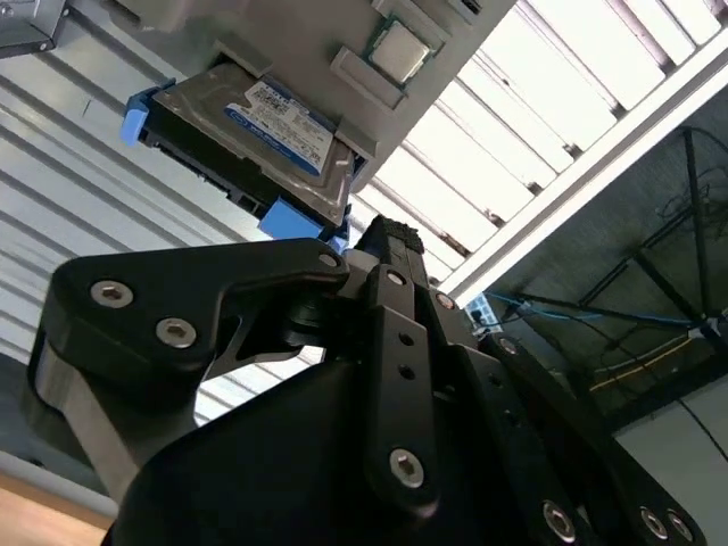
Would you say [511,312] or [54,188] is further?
[511,312]

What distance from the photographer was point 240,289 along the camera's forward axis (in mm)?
90

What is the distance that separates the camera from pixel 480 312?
145.1 centimetres

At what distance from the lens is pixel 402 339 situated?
0.095 meters

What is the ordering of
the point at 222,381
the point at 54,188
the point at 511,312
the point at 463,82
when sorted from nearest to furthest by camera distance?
the point at 463,82, the point at 54,188, the point at 222,381, the point at 511,312

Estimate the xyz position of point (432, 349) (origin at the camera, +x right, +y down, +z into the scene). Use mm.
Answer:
(18, 19, 112)

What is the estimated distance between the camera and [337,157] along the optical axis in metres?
0.286

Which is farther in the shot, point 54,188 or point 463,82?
point 54,188

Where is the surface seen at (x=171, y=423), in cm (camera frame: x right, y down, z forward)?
(-3.0, 2.4, 7.0)

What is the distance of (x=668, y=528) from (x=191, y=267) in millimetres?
98

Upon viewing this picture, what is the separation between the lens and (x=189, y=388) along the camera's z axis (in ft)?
0.236

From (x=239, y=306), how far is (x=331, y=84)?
271 mm

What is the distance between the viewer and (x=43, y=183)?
0.387 meters

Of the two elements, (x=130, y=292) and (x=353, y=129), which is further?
(x=353, y=129)

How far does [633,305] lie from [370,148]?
54.10 inches

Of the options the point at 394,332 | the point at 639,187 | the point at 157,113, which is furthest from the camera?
the point at 639,187

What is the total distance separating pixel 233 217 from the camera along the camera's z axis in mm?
395

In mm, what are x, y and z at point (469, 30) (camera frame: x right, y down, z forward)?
(72, -162, 301)

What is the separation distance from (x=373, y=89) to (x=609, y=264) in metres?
1.271

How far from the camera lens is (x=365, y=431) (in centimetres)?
6.8

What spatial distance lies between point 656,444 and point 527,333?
1.759ft

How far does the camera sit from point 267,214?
215mm

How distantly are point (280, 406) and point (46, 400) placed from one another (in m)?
0.043
